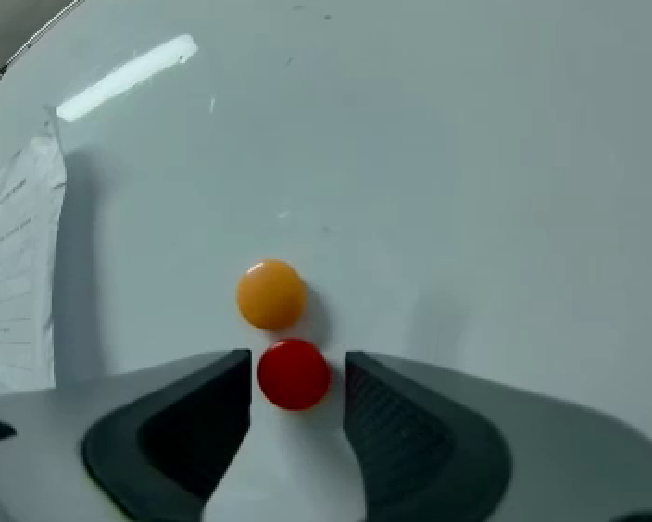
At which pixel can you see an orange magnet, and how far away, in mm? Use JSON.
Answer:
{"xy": [269, 293], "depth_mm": 109}

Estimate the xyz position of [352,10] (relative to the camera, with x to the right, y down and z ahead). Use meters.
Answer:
(0.021, -0.149, 0.130)

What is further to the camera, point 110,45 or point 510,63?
point 110,45

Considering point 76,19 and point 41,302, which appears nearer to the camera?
point 41,302

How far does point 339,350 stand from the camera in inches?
4.53

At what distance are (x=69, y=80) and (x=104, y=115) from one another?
0.097m

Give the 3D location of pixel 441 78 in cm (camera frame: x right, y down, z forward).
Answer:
(6.1, -8.9, 12.0)

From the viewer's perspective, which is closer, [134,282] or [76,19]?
[134,282]

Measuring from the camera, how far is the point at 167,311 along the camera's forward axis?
12.5 centimetres

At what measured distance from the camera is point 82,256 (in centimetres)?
13.5

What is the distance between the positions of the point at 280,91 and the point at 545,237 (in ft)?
0.478

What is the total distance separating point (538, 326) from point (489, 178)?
0.217 ft

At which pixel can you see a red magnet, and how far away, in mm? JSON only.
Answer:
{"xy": [293, 374], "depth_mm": 109}

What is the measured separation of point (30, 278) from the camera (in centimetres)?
12.4

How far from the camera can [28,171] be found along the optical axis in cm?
14.1

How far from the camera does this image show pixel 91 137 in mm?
145

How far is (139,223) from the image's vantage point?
132 millimetres

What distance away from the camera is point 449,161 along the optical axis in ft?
0.382

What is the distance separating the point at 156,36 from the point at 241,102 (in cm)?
12.1
